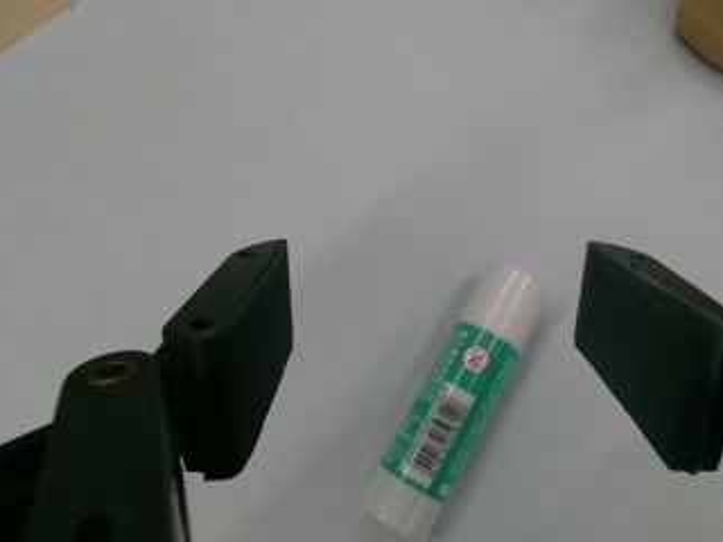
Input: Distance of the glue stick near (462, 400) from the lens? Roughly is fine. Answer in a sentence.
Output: I'd say 16 centimetres.
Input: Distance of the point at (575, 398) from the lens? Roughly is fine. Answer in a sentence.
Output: I'd say 18 centimetres.
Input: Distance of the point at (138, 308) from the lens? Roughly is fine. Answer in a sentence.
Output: I'd say 23 centimetres.
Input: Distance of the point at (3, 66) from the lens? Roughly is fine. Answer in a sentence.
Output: I'd say 30 centimetres.
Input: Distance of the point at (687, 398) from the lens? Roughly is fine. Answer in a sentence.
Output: I'd say 7 centimetres.
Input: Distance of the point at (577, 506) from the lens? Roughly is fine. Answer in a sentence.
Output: I'd say 16 centimetres.
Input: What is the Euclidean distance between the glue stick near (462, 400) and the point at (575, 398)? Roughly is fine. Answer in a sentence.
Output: They're about 5 centimetres apart.
